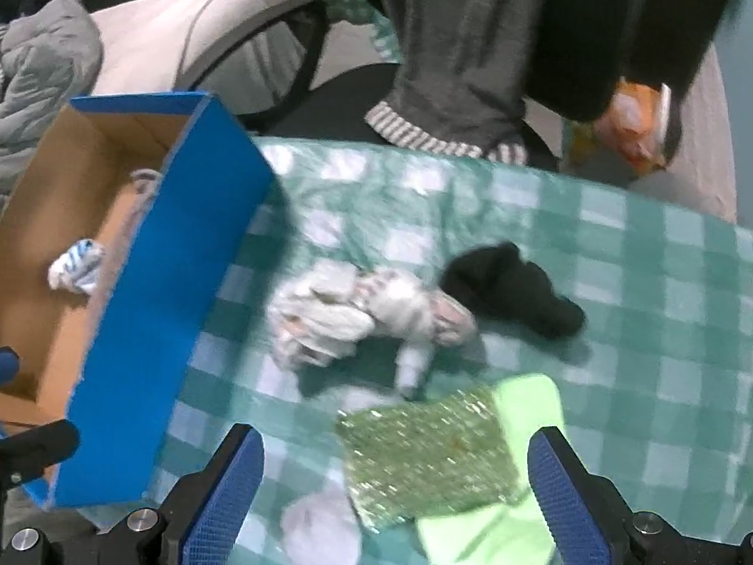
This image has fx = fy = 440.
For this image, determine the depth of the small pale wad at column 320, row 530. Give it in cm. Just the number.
24.2
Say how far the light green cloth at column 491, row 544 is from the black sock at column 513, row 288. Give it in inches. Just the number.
6.4
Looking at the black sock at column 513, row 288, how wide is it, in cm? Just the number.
4.4
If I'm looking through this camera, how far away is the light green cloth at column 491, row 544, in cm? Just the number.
24.8
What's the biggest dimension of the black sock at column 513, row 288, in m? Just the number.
0.089
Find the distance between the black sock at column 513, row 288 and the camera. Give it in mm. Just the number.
267
